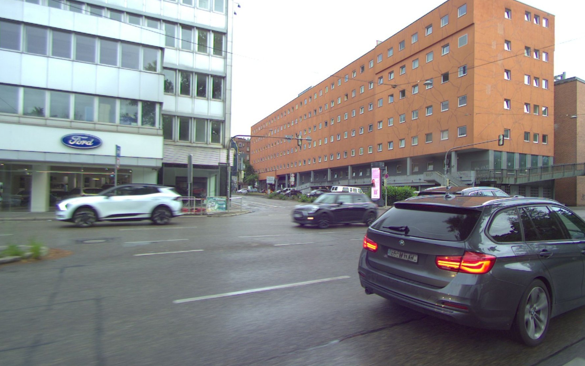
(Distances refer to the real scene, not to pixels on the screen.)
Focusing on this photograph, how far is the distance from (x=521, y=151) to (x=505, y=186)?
609cm

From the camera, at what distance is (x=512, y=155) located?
46.4m

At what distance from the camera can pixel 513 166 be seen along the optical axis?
41.0 m

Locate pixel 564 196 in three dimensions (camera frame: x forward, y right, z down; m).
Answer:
(52.50, 43.25, 2.15)

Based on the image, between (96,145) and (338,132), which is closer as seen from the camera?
(96,145)

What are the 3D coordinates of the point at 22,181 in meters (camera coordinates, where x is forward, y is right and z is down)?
(43.07, -36.21, -0.21)

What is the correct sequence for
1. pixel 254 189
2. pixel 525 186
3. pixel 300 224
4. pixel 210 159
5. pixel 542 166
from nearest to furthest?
pixel 300 224, pixel 210 159, pixel 542 166, pixel 525 186, pixel 254 189

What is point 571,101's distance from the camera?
52.1 meters

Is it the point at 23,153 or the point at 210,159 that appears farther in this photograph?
the point at 210,159

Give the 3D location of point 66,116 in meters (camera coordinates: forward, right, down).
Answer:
(22.34, -15.66, -4.43)

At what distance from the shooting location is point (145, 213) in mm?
12953

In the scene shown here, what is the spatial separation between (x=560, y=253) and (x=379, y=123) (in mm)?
58974

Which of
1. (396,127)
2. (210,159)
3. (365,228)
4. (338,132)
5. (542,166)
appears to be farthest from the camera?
(338,132)

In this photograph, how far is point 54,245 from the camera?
284 inches

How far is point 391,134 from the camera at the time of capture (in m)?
56.4

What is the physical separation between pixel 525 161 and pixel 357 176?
2686cm

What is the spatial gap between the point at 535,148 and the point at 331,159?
122ft

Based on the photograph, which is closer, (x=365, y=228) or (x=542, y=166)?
(x=365, y=228)

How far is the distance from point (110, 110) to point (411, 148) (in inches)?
1696

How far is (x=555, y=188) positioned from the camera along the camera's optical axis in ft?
176

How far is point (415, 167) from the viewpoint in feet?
182

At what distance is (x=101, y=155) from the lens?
65.5 ft

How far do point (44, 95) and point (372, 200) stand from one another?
22382 mm
